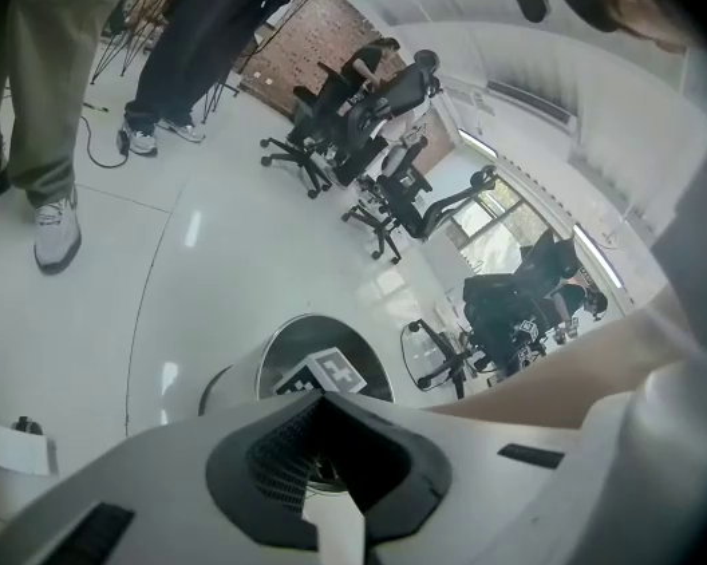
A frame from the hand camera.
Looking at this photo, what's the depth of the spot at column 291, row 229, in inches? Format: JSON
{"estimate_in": 35.9}

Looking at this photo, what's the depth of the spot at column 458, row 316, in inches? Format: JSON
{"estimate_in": 113.0}

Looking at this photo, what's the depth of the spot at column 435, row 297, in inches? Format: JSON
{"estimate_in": 97.1}

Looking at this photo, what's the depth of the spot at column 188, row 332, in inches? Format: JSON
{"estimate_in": 13.8}

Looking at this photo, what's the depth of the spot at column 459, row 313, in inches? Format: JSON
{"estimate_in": 115.0}

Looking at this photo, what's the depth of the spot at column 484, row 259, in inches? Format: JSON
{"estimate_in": 172.7}

